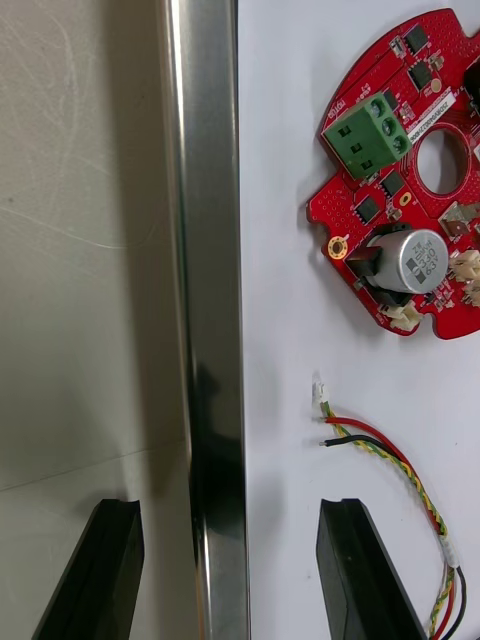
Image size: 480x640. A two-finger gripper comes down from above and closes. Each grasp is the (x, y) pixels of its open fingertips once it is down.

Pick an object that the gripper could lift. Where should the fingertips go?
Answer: [[354, 180], [400, 110]]

